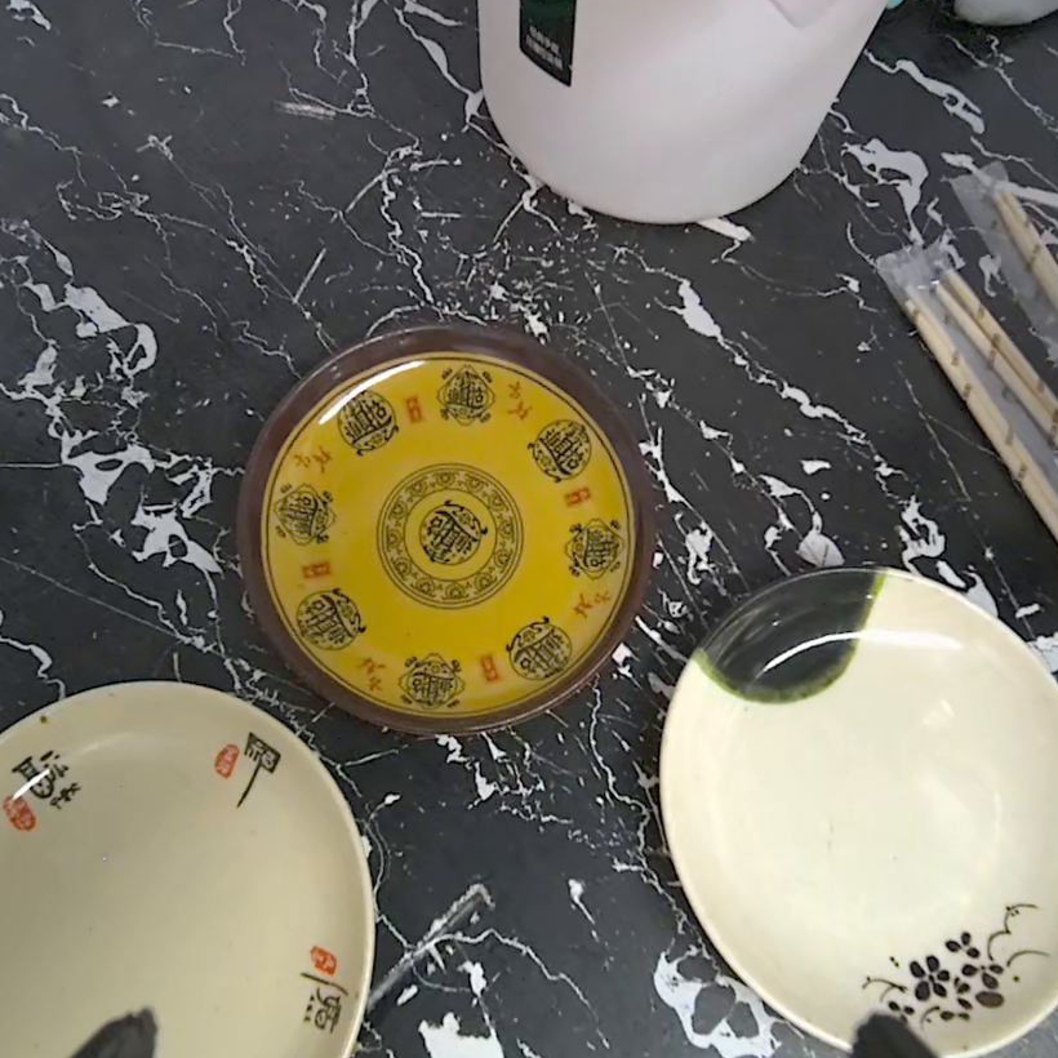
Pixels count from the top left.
**Determine the physical width of the yellow dish at x=447, y=527.**
Probably around 0.147 m.

**Need the closer of the cream plate at x=128, y=866 and the yellow dish at x=447, y=527 to the camera.**
Looks like the cream plate.

